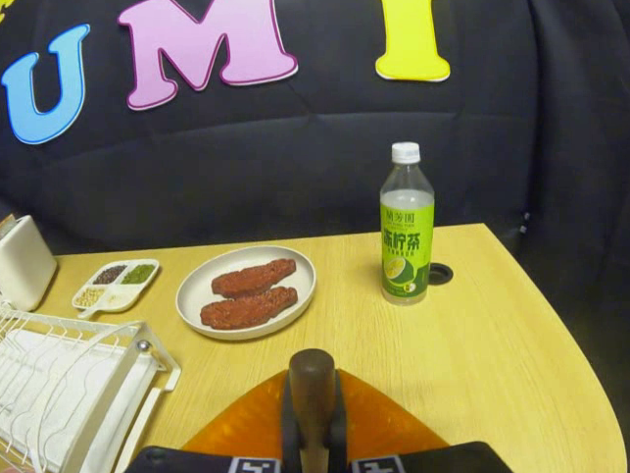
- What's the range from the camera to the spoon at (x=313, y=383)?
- 9.3 centimetres or so.
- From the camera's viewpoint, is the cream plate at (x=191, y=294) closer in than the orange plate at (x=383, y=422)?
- nope
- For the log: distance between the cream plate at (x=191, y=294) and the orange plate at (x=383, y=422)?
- About 40.5 centimetres, straight-line.
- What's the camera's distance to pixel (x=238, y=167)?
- I'd estimate 61.3 centimetres.
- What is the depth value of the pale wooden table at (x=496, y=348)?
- 28.8 centimetres, roughly.
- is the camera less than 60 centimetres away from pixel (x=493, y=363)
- yep
